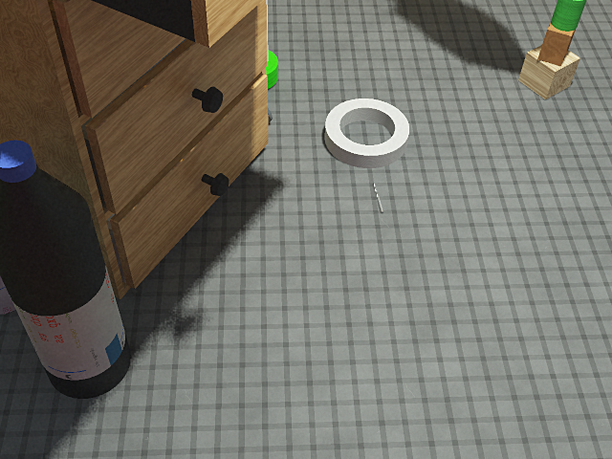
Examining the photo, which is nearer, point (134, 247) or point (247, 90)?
point (134, 247)

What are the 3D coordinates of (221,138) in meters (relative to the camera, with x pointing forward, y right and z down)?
(0.893, -0.100, -0.108)

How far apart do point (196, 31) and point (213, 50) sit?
284 millimetres

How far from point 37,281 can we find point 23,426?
217mm

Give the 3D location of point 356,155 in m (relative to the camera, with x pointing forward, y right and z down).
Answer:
(0.996, 0.066, -0.098)

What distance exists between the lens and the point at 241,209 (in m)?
0.957

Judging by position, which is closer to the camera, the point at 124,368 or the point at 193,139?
the point at 124,368

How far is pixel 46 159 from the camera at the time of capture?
28.62 inches

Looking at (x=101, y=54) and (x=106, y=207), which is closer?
(x=101, y=54)

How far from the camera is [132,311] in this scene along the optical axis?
855mm

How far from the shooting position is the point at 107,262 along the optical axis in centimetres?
81.4

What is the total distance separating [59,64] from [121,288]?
0.315 metres

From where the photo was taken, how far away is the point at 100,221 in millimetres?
762

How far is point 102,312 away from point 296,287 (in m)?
0.252

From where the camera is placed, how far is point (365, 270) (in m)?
0.901

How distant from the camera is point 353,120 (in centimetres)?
106.6

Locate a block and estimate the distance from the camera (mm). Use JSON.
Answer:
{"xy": [556, 45], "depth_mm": 1056}

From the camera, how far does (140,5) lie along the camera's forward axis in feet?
1.746
